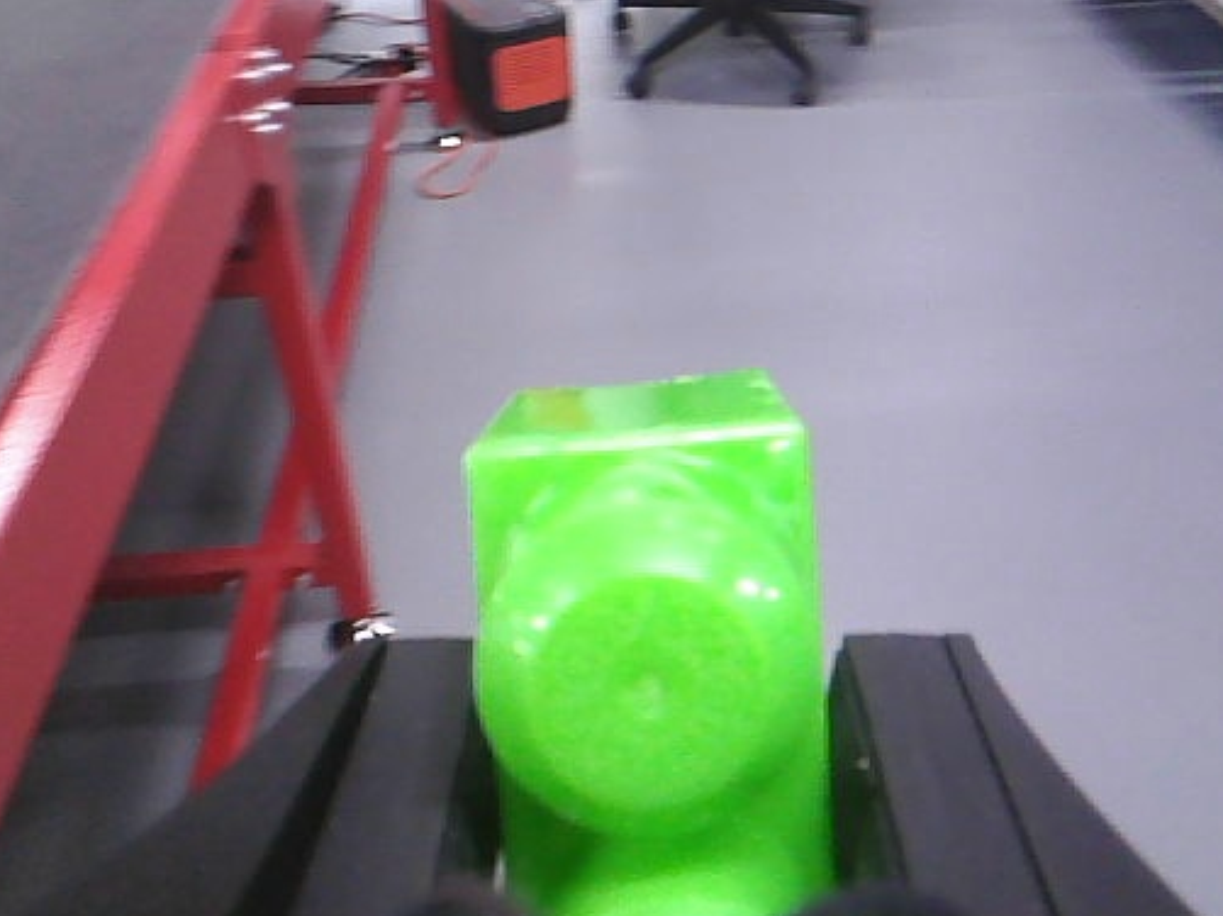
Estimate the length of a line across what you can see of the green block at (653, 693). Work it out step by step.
Real size ≈ 2.9 cm
Edges: (476, 704), (824, 684)
Apparent size = √((824 − 476)² + (704 − 684)²) = 349 px
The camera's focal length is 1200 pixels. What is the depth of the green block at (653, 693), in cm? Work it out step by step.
Depth = focal length × real size ÷ apparent size = 1200 × 2.9 ÷ 349 = 10.0 cm
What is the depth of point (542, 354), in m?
2.00
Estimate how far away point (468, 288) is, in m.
2.16
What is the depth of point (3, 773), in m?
0.57
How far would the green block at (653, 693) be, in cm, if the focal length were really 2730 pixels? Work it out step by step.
Depth = focal length × real size ÷ apparent size = 2730 × 2.9 ÷ 349 = 22.7 cm
